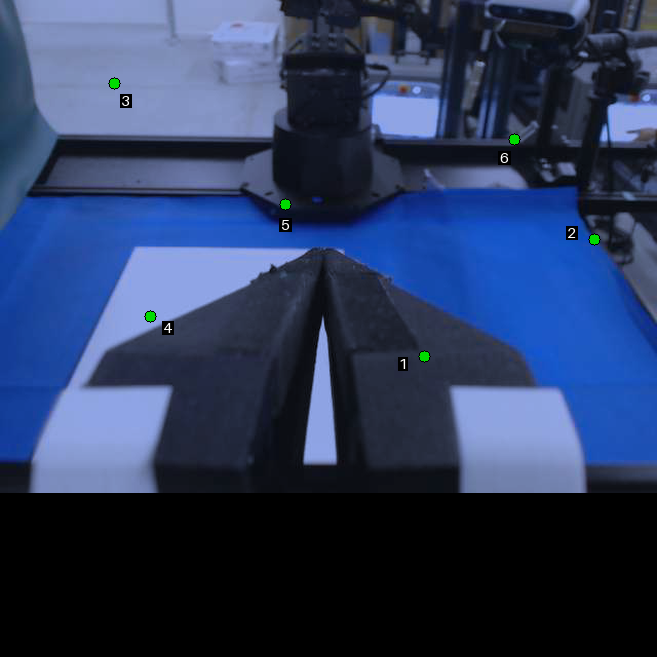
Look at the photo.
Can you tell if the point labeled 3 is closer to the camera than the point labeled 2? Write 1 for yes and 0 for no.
0

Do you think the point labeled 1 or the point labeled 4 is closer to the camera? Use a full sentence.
From the camera's viewpoint, the closer of the point labeled 1 and the point labeled 4 is the point labeled 1.

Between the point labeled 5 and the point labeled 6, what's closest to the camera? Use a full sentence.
Comparing how far the point labeled 5 and the point labeled 6 are from the camera, the nearer is the point labeled 5.

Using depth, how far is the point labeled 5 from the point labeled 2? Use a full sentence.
The actual distance between the point labeled 5 and the point labeled 2 is close to 0.319 m.

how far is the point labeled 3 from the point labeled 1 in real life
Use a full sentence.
Measured in 3D, the distance from the point labeled 1 to the point labeled 3 is 3.883 m.

